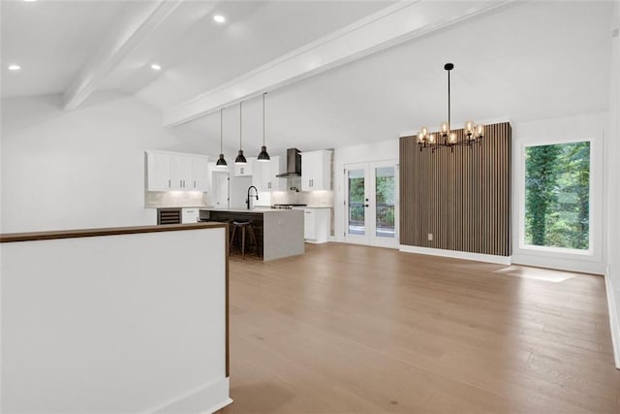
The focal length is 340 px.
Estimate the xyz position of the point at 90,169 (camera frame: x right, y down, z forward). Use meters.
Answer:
(-4.91, -0.84, 7.57)

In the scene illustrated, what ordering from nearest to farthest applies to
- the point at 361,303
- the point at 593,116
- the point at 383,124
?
the point at 361,303 < the point at 593,116 < the point at 383,124

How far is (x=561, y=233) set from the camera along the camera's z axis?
546cm

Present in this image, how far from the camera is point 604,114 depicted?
502 centimetres

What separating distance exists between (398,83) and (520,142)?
237 centimetres

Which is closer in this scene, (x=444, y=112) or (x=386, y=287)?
(x=386, y=287)

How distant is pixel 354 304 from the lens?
11.5ft

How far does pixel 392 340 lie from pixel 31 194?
25.0 feet

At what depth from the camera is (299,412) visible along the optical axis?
1730mm

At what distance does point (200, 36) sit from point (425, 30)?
121 inches

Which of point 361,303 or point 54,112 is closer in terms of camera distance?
point 361,303

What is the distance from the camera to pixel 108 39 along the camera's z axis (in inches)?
174

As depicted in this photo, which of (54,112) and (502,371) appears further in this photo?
(54,112)

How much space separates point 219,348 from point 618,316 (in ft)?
9.48

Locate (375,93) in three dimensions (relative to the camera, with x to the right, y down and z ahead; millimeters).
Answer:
(1134, -1966, 5871)

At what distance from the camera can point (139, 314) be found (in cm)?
158

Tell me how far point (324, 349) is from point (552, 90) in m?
4.89

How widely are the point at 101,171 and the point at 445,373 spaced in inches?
321

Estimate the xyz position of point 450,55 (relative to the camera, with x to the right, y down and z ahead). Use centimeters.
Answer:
(187, -200, 448)

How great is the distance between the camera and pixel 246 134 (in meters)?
9.10

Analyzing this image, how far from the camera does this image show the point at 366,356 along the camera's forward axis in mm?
2363

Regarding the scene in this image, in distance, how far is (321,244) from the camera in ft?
27.6

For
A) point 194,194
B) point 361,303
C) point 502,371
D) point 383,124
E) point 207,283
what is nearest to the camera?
point 207,283
